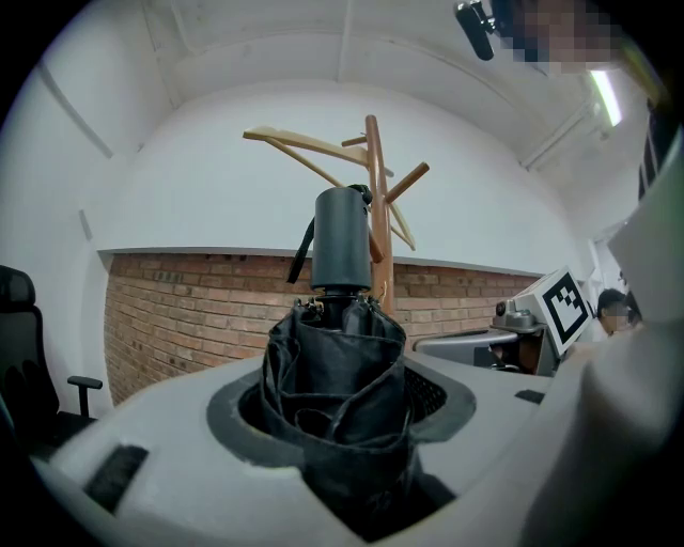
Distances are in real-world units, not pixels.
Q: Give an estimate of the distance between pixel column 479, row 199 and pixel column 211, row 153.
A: About 1.485 metres.
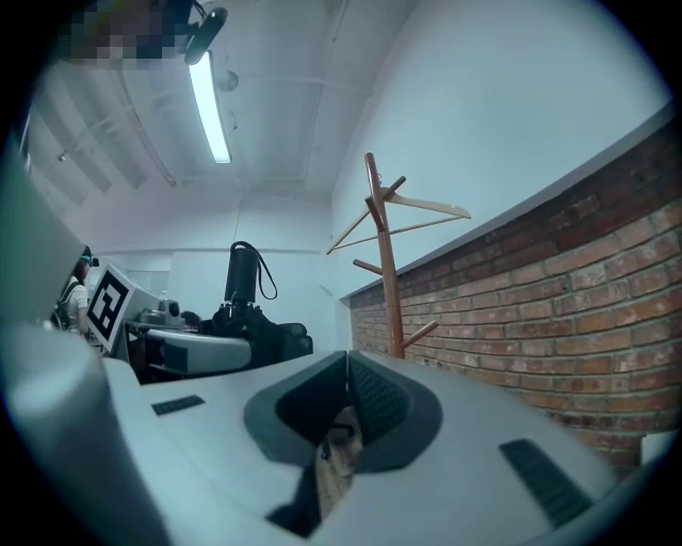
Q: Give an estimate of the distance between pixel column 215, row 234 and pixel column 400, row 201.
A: About 2.618 metres.
